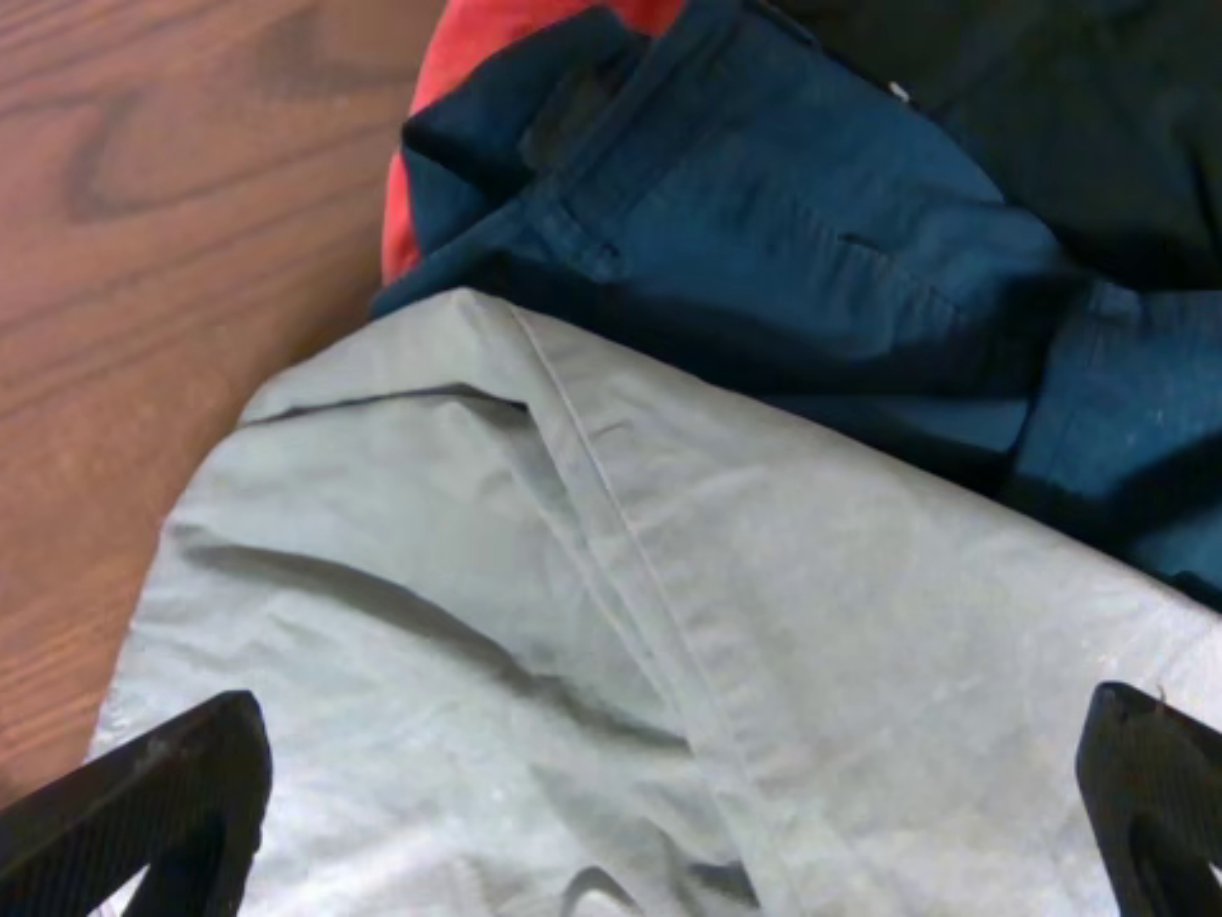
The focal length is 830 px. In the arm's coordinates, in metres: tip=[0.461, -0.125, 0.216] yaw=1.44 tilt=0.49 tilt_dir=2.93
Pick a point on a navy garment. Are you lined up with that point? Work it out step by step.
Navy garment: pixel (678, 189)
Spot straight below the gripper: (647, 615)
Gap right in the image ≈ 0.009 m
Gap up in the image ≈ 0.130 m
Image right, in the arm's axes = (cos(yaw), sin(yaw)) = (cos(1.44), sin(1.44)) = (0.130, 0.991)
Image up, in the arm's axes = (-sin(yaw), cos(yaw)) = (-0.991, 0.130)
Move = gap right * image right + gap up * image up = 0.009 * (0.130, 0.991) + 0.130 * (-0.991, 0.130) = (-0.128, 0.026) m
Goal = tip + move = (0.461, -0.125) + (-0.128, 0.026) = (0.333, -0.099) m
Distance to move = sqrt((-0.128)^2 + 0.026^2) = 0.131 m
Lined up (within 0.02 m)? 0.131 >= 0.02, so no
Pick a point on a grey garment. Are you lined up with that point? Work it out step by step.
Grey garment: pixel (670, 666)
Spot straight below the gripper: (647, 615)
Gap right in the image ≈ 0.006 m
Gap up in the image ≈ -0.014 m
Image right, in the arm's axes = (cos(yaw), sin(yaw)) = (cos(1.44), sin(1.44)) = (0.130, 0.991)
Image up, in the arm's axes = (-sin(yaw), cos(yaw)) = (-0.991, 0.130)
Move = gap right * image right + gap up * image up = 0.006 * (0.130, 0.991) + (-0.014) * (-0.991, 0.130) = (0.015, 0.004) m
Goal = tip + move = (0.461, -0.125) + (0.015, 0.004) = (0.476, -0.121) m
Distance to move = sqrt(0.015^2 + 0.004^2) = 0.016 m
Lined up (within 0.02 m)? 0.016 < 0.02, so yes
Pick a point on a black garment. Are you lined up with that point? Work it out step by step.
Black garment: pixel (1210, 156)
Spot straight below the gripper: (647, 615)
Gap right in the image ≈ 0.218 m
Gap up in the image ≈ 0.166 m
Image right, in the arm's axes = (cos(yaw), sin(yaw)) = (cos(1.44), sin(1.44)) = (0.130, 0.991)
Image up, in the arm's axes = (-sin(yaw), cos(yaw)) = (-0.991, 0.130)
Move = gap right * image right + gap up * image up = 0.218 * (0.130, 0.991) + 0.166 * (-0.991, 0.130) = (-0.136, 0.238) m
Goal = tip + move = (0.461, -0.125) + (-0.136, 0.238) = (0.325, 0.113) m
Distance to move = sqrt((-0.136)^2 + 0.238^2) = 0.274 m
Lined up (within 0.02 m)? 0.274 >= 0.02, so no
